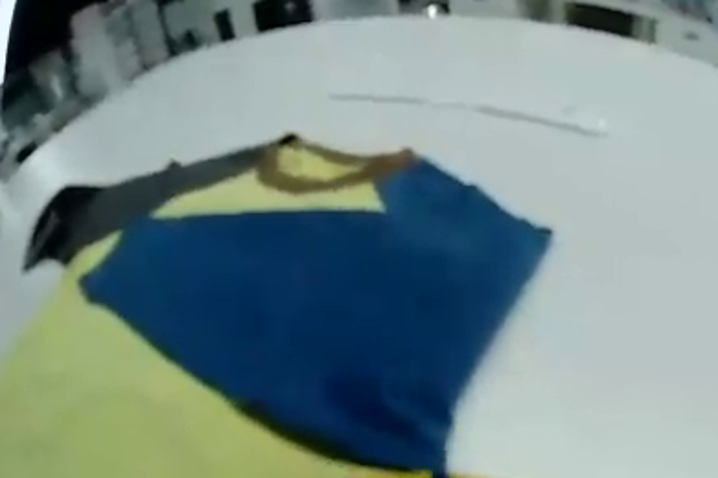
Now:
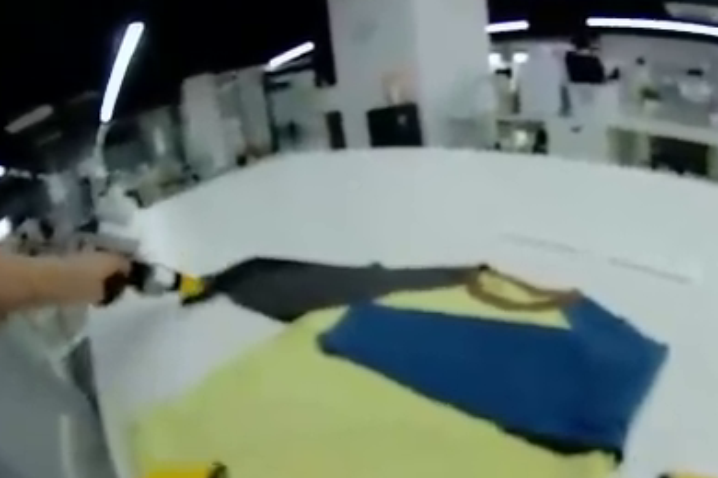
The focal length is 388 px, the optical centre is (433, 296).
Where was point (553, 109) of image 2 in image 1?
out of view
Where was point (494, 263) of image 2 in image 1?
[303, 132]
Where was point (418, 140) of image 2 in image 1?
[306, 21]
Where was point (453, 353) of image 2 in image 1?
[205, 275]
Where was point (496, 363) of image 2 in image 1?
[253, 283]
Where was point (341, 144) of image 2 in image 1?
[228, 39]
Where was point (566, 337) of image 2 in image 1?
[371, 223]
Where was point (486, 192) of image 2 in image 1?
[344, 56]
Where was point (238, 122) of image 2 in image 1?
[132, 44]
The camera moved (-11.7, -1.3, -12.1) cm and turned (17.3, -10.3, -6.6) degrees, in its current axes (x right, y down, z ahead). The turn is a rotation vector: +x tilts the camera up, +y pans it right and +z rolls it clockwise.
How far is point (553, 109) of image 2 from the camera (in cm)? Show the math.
Match in image 1: out of view, so can't triangulate
Depth by eye ≈ 224.2 cm
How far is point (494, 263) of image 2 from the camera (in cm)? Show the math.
Match in image 1: (303, 132)
Lens distortion: too large to triangulate
Depth by eye ≈ 49.9 cm
